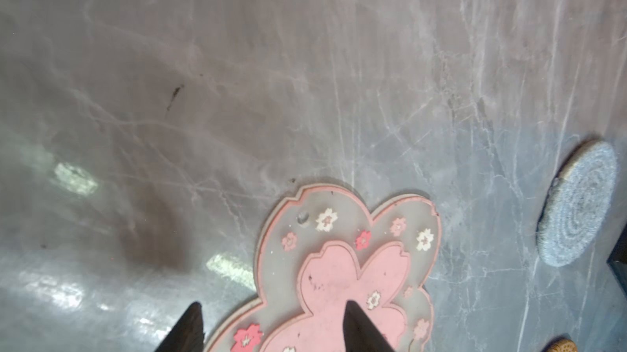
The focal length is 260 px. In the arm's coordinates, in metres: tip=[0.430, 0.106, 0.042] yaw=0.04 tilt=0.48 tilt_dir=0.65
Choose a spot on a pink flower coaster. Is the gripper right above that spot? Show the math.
Pink flower coaster: at (318, 268)
Where the gripper would land: (248, 275)
Error right in the picture ≈ 0.036 m
Error up in the picture ≈ -0.004 m
Picture right, in the arm's axes = (cos(yaw), sin(yaw)) = (cos(0.04), sin(0.04)) = (0.999, 0.040)
Picture up, in the arm's axes = (-sin(yaw), cos(yaw)) = (-0.040, 0.999)
Move = error right * picture right + error up * picture up = 0.036 * (0.999, 0.040) + (-0.004) * (-0.040, 0.999) = (0.036, -0.003) m
New position = tip + move = (0.430, 0.106) + (0.036, -0.003) = (0.466, 0.103) m
Length of the move = sqrt(0.036^2 + (-0.003)^2) = 0.036 m
Lined up (within 0.02 m)? 0.036 >= 0.02, so no
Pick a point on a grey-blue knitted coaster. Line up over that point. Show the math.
Grey-blue knitted coaster: at (580, 193)
Where the gripper would land: (248, 275)
Error right in the picture ≈ 0.287 m
Error up in the picture ≈ 0.004 m
Picture right, in the arm's axes = (cos(yaw), sin(yaw)) = (cos(0.04), sin(0.04)) = (0.999, 0.040)
Picture up, in the arm's axes = (-sin(yaw), cos(yaw)) = (-0.040, 0.999)
Move = error right * picture right + error up * picture up = 0.287 * (0.999, 0.040) + 0.004 * (-0.040, 0.999) = (0.287, 0.015) m
New position = tip + move = (0.430, 0.106) + (0.287, 0.015) = (0.717, 0.121) m
Length of the move = sqrt(0.287^2 + 0.015^2) = 0.287 m
Lined up already (within 0.02 m)? 0.287 >= 0.02, so no
